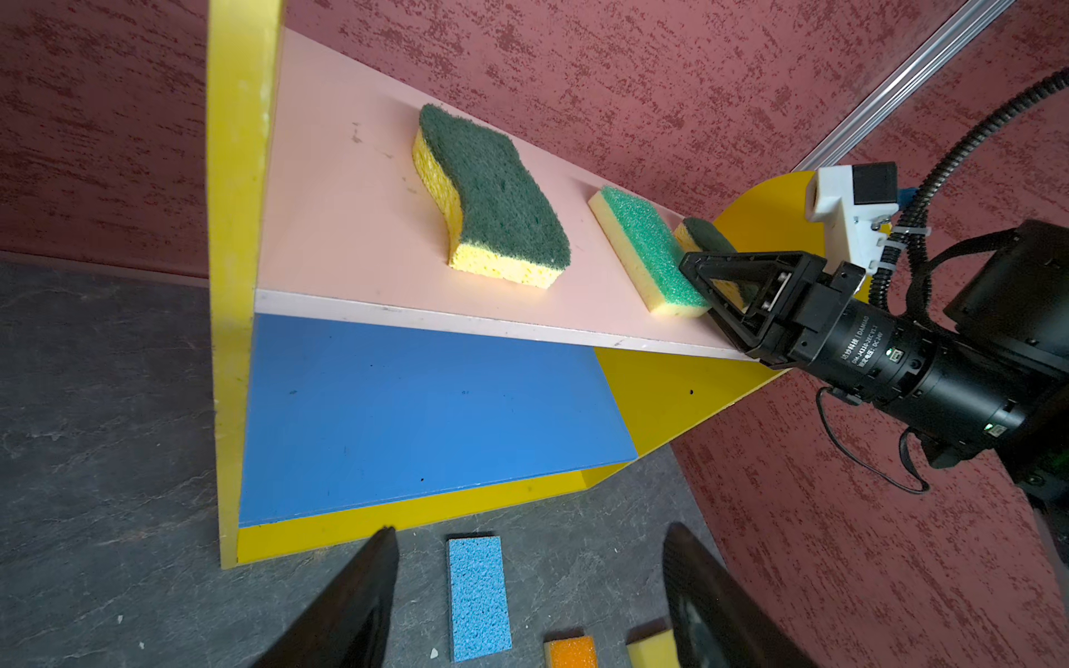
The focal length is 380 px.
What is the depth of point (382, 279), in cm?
16.0
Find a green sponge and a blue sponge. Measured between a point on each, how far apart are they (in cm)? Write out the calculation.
Green sponge: pixel (506, 232), depth ≈ 19.2 cm
Blue sponge: pixel (480, 627), depth ≈ 45.4 cm
Offset in the image plane ≈ 38.4 cm
Depth offset = 45.4 − 19.2 = 26.2 cm
Straight-line distance = √(offset in the image plane² + depth offset²) = √(38.4² + 26.2²) = 46.5 cm
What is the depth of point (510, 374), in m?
0.534
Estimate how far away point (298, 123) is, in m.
0.187
